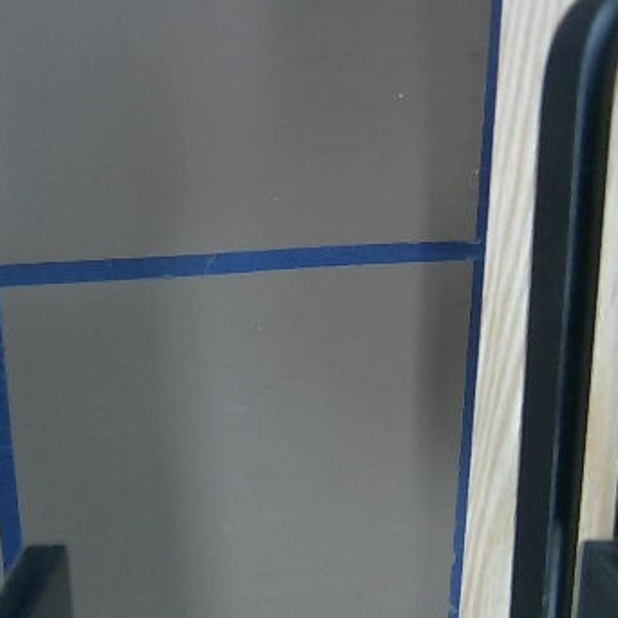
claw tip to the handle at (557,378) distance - 56 mm.
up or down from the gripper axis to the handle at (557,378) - Up.
